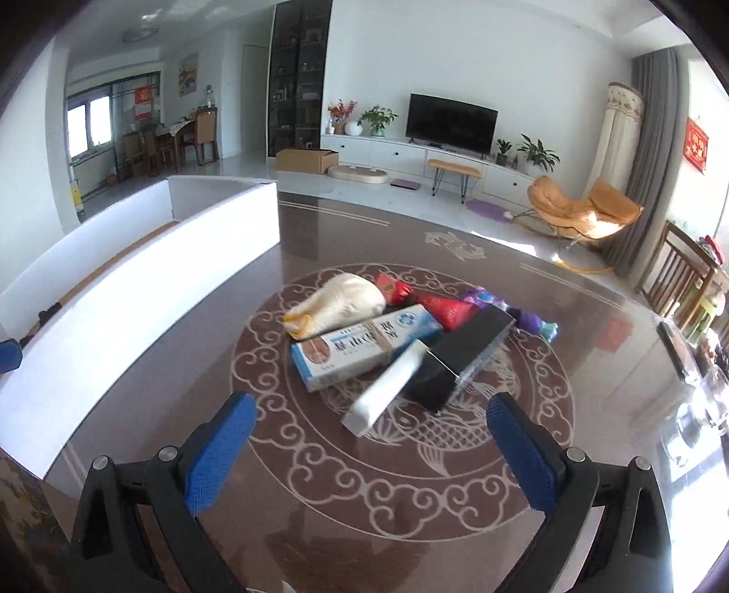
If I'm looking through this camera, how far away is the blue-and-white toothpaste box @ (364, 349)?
Roughly 9.2 inches.

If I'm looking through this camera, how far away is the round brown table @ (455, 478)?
Roughly 6.8 inches.

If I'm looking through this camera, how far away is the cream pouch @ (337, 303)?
Roughly 10.0 inches.

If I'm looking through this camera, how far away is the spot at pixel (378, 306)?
Roughly 10.3 inches.

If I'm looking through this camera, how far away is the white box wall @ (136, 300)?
Roughly 7.7 inches.

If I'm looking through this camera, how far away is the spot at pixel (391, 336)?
Roughly 9.7 inches.

